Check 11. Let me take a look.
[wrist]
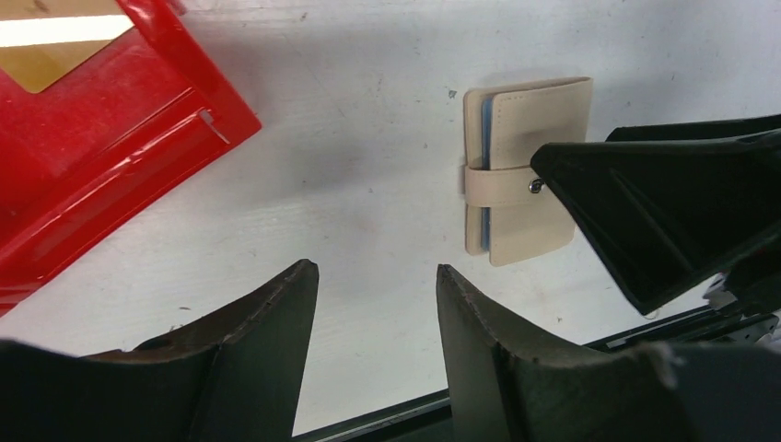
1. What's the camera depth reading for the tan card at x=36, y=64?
15.2 cm.
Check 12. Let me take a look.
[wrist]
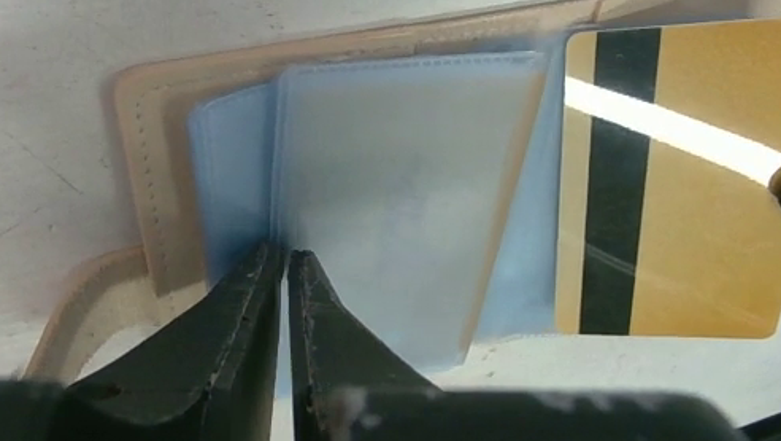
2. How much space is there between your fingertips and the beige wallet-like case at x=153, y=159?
3.6 cm.
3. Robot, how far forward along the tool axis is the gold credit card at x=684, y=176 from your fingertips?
2.2 cm.
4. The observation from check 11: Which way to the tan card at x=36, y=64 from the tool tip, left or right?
Left.
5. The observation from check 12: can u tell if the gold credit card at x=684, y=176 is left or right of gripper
Right.
